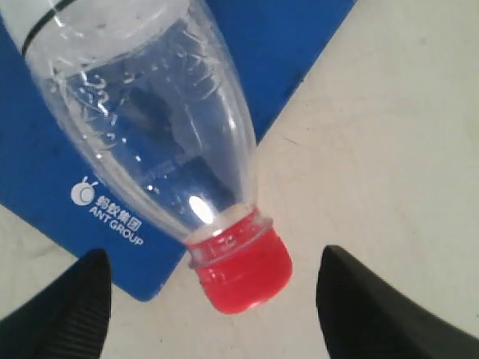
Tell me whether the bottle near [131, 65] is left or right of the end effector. left
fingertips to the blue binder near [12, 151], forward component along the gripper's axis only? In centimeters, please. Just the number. 6.2
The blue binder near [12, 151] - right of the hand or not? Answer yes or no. no
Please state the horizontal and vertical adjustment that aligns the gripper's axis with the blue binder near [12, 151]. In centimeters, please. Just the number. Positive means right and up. -8.5, 2.1
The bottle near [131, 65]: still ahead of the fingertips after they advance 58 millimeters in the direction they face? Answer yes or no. no
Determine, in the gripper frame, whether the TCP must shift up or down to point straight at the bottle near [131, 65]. up
